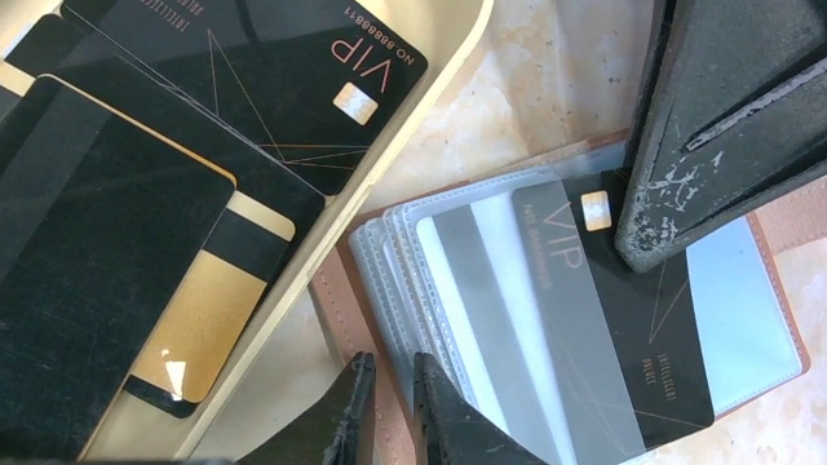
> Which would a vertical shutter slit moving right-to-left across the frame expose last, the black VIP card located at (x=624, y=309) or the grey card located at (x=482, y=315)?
the grey card
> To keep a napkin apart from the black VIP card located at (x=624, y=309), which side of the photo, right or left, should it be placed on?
left
